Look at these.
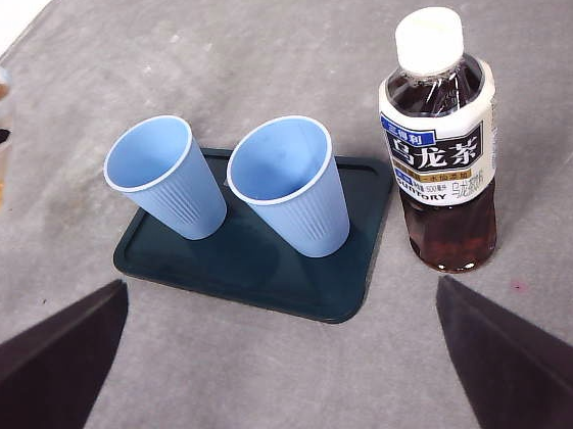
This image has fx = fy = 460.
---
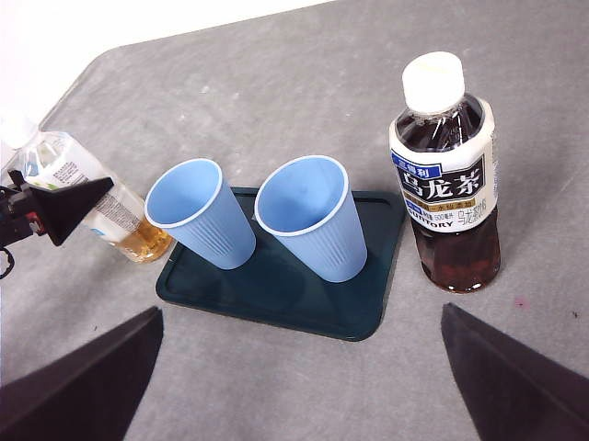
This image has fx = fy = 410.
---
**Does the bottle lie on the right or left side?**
right

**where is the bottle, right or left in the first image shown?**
right

